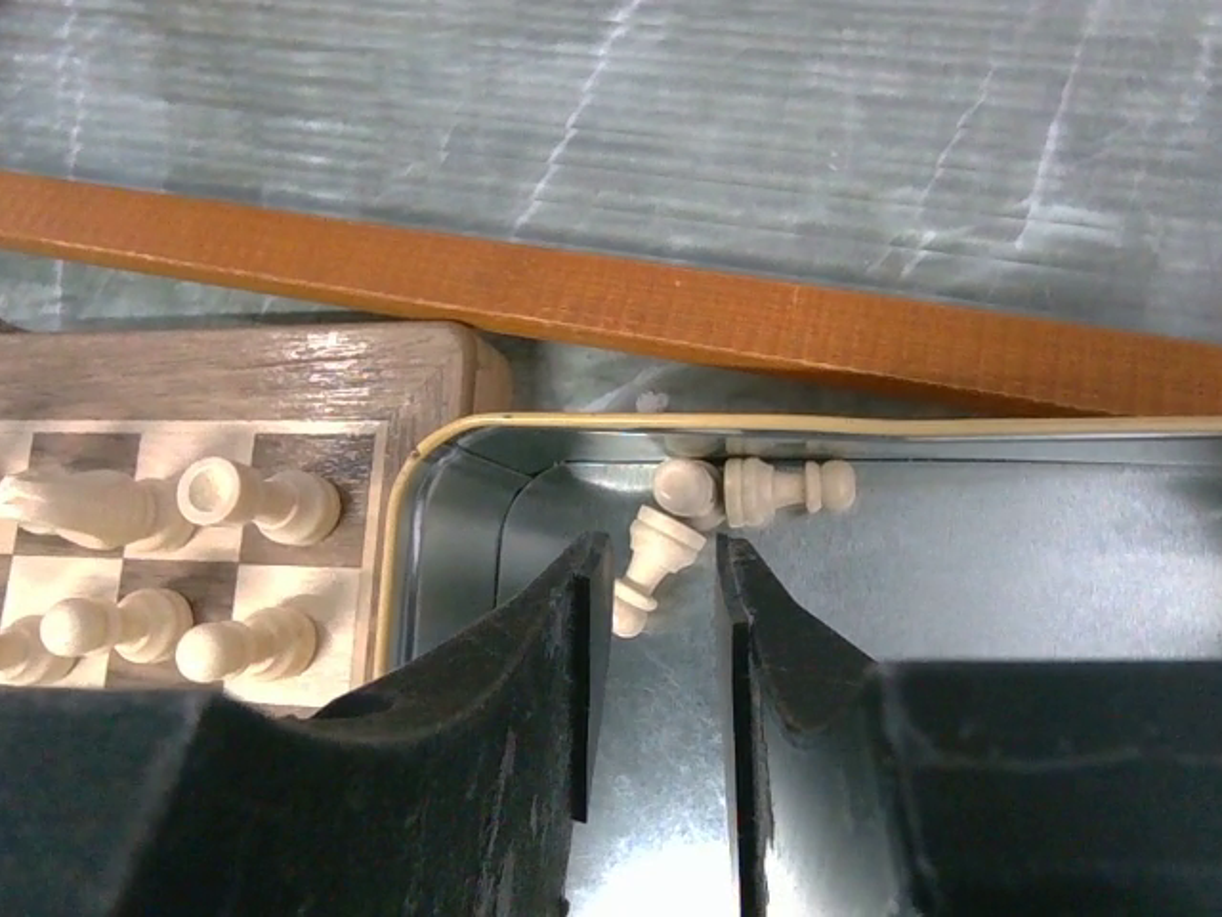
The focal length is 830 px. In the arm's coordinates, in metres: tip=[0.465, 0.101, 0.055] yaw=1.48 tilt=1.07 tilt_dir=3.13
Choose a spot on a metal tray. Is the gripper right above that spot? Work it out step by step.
Metal tray: at (1058, 539)
Spot straight below the gripper: (690, 568)
Gap right in the picture ≈ 0.079 m
Gap up in the picture ≈ 0.006 m
Picture right, in the arm's axes = (cos(yaw), sin(yaw)) = (cos(1.48), sin(1.48)) = (0.091, 0.996)
Picture up, in the arm's axes = (-sin(yaw), cos(yaw)) = (-0.996, 0.091)
Move = gap right × picture right + gap up × picture up = 0.079 × (0.091, 0.996) + 0.006 × (-0.996, 0.091) = (0.001, 0.079) m
Goal = tip + move = (0.465, 0.101) + (0.001, 0.079) = (0.466, 0.180) m
Distance to move = √(0.001² + 0.079²) = 0.079 m
Lined up (within 0.02 m)? 0.079 ≥ 0.02, so no
